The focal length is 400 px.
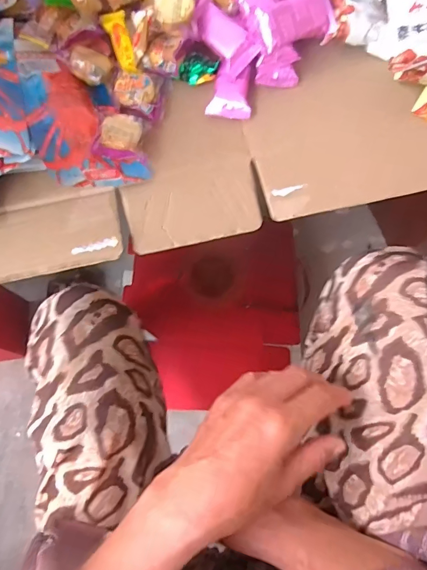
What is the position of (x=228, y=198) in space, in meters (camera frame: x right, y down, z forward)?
(0.016, -0.090, 0.412)

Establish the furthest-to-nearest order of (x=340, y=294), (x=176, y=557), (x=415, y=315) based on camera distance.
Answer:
(x=340, y=294)
(x=415, y=315)
(x=176, y=557)

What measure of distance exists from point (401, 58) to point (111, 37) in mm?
302

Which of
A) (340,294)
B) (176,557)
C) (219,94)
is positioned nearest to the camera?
(176,557)

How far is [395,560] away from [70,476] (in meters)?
0.259

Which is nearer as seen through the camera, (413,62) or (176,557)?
(176,557)

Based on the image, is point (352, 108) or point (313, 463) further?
point (352, 108)

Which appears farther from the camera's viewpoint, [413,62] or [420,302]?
[413,62]

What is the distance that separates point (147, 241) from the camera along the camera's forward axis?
411mm

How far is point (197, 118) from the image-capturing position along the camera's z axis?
41.9cm

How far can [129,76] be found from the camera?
41.0 centimetres

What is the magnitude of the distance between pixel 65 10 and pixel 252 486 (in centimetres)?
49.3

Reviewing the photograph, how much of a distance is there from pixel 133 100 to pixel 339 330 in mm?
308

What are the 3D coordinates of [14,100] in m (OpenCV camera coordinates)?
(-0.194, -0.180, 0.381)

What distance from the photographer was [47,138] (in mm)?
377

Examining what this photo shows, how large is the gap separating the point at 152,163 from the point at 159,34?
143 mm

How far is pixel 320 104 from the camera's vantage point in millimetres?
422

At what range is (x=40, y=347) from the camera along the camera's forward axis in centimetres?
36.7

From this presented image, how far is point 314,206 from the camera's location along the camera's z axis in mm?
398

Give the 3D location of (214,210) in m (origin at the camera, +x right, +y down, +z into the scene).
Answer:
(0.001, -0.077, 0.412)

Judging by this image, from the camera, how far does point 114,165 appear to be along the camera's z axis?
1.303ft

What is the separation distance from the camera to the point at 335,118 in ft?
1.376

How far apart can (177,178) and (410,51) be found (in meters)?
0.260
